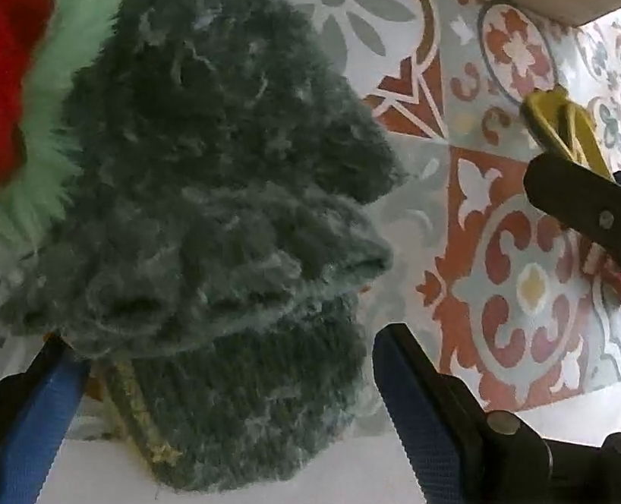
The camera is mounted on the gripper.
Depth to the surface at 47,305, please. approx. 0.078 m
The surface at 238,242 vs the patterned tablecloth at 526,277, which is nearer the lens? the surface at 238,242
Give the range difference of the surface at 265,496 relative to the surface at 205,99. approx. 0.033 m
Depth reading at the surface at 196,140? approx. 0.102 m
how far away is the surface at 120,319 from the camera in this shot approx. 0.074 m
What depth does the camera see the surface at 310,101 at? approx. 0.109 m
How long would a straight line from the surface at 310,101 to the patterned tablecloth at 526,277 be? approx. 0.117 m
